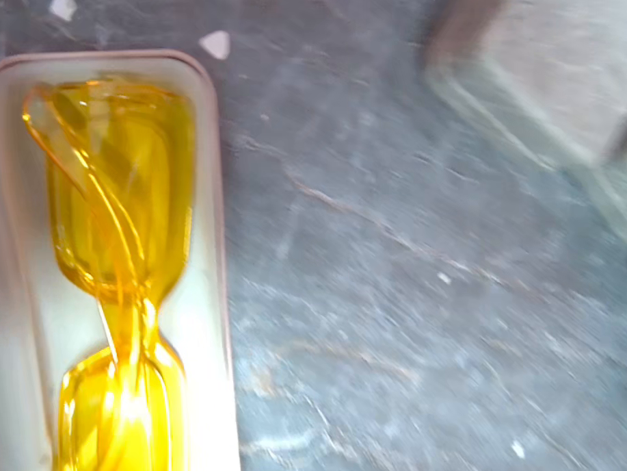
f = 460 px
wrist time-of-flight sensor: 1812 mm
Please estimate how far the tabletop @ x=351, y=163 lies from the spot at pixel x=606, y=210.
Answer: It's about 12.1 cm.
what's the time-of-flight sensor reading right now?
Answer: it's reading 1812 mm.
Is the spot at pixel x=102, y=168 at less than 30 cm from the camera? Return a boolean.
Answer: true
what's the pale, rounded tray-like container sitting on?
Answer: a grey marbled surface
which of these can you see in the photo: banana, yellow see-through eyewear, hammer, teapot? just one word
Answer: eyewear
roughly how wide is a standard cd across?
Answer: about 12 cm
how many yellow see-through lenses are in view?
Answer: there are two yellow lenses in view.
